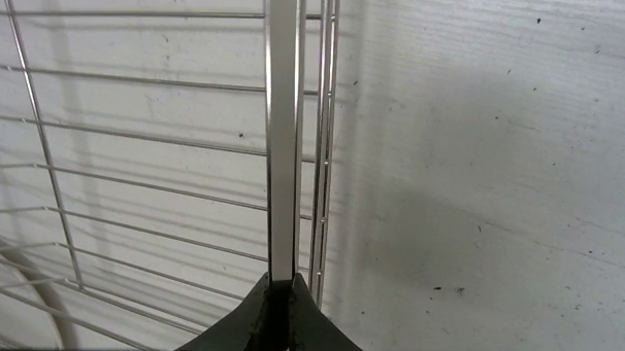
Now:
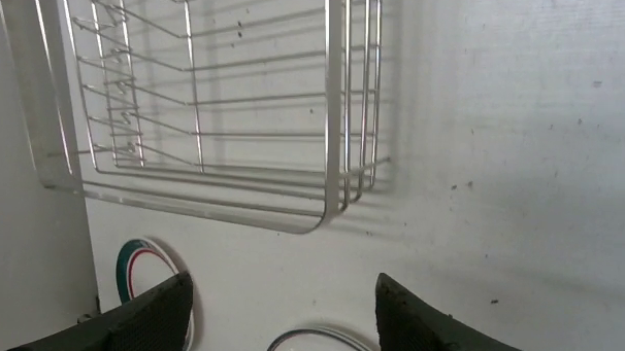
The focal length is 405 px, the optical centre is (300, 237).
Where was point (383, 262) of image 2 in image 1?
hidden
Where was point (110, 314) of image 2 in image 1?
on the gripper
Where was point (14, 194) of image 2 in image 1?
out of view
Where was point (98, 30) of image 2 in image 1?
out of view
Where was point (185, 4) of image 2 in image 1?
out of view
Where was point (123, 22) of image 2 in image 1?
out of view
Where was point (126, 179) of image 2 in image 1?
out of view
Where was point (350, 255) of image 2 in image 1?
hidden
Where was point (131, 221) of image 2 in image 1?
out of view
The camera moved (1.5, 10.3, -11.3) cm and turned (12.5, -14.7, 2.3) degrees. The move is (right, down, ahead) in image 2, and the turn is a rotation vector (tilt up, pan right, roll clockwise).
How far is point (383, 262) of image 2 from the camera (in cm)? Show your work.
In image 1: hidden, so can't triangulate
Depth by eye ≈ 34.2 cm
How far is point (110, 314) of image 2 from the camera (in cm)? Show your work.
In image 1: it moves with the camera, so can't triangulate
Depth by eye ≈ 10.3 cm
